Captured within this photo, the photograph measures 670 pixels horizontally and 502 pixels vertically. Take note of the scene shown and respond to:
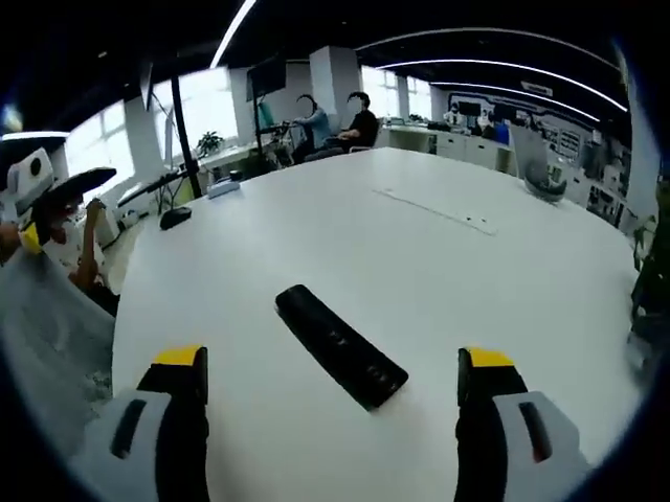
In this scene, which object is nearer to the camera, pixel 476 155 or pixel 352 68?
pixel 476 155

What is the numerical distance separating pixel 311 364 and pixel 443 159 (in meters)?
0.955

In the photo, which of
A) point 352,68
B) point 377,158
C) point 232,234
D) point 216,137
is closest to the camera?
point 232,234

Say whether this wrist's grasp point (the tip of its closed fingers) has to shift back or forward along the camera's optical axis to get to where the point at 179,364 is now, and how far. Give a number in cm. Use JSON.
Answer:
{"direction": "back", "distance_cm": 6.0}

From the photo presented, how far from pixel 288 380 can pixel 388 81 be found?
20.099 feet

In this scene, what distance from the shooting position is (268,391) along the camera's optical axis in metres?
0.151

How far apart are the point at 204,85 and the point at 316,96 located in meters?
2.340

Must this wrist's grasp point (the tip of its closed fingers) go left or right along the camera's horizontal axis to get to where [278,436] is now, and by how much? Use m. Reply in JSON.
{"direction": "left", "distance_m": 0.052}

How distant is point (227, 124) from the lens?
358.6 cm

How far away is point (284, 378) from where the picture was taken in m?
0.162

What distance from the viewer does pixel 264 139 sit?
6.617 ft

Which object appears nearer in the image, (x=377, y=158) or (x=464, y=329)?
(x=464, y=329)

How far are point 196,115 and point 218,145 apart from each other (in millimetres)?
1485

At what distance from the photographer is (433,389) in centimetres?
13.7

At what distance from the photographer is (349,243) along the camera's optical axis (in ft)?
1.074

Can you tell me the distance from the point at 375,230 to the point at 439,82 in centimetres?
649.1

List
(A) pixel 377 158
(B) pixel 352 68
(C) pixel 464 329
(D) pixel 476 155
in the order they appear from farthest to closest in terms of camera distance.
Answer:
1. (B) pixel 352 68
2. (D) pixel 476 155
3. (A) pixel 377 158
4. (C) pixel 464 329

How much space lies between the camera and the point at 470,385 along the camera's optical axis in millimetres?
66

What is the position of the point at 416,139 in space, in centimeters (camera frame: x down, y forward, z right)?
(-166.9, 284.2, 124.0)

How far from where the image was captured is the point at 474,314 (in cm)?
19.1

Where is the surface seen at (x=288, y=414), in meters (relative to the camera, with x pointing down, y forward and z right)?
(0.127, 0.134, -0.035)

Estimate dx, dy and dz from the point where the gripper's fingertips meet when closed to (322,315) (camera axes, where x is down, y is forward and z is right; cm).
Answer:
(0.6, 7.5, -2.1)

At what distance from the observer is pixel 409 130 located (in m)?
2.651

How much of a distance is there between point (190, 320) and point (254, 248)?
15.9 centimetres

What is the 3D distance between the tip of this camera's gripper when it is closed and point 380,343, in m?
0.070

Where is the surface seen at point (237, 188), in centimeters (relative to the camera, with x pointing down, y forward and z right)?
(-20.4, 65.7, -31.6)
